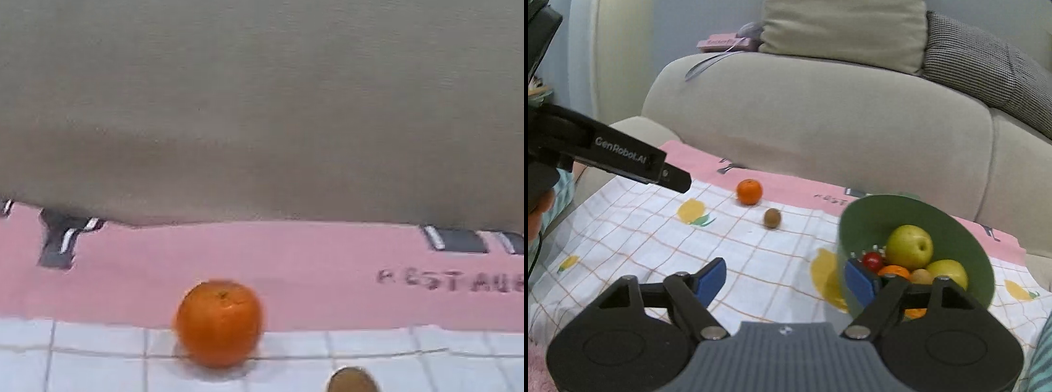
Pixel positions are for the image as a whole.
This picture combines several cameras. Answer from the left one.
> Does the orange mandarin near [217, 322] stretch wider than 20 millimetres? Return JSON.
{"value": true}
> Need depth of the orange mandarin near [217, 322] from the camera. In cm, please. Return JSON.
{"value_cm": 33.9}
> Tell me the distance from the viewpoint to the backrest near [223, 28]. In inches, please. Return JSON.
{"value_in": 17.4}
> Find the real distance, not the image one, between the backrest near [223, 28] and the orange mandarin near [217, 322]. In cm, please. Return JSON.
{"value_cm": 21.5}
